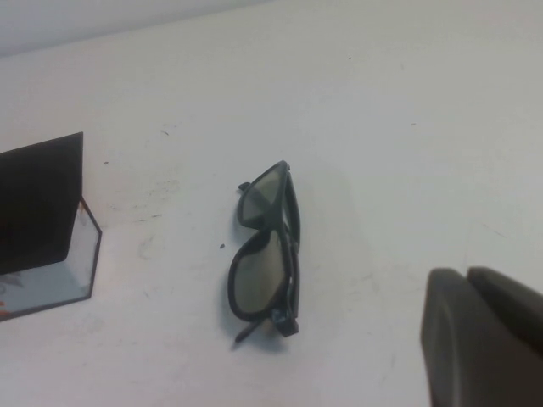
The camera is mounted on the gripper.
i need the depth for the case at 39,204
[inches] 13.8 inches
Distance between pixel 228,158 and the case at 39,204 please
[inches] 5.8 inches
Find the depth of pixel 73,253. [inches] 12.8 inches
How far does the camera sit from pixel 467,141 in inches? 15.1 inches
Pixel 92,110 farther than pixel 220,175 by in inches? 5.0 inches
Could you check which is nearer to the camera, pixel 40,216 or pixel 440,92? pixel 40,216
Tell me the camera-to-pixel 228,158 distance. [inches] 16.5 inches
